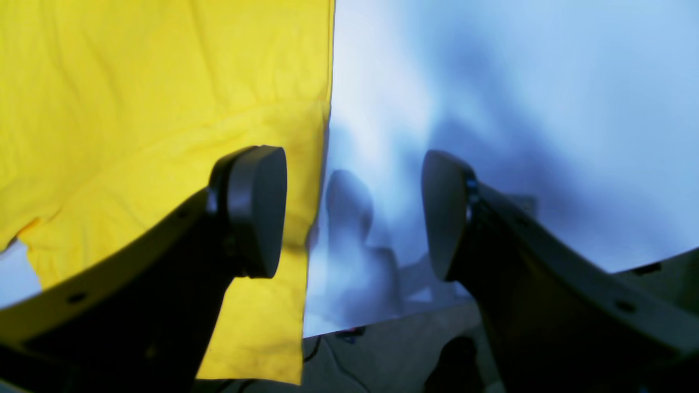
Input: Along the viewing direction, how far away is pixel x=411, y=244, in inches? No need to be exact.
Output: 7 inches
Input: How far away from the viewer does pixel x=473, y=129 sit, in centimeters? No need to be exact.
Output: 15 centimeters
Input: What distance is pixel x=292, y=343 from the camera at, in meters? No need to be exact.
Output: 0.19 meters
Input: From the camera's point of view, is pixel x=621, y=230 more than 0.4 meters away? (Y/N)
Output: N
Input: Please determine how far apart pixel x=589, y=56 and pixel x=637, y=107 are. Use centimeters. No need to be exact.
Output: 3 centimeters
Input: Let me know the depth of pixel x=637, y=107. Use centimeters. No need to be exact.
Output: 14 centimeters
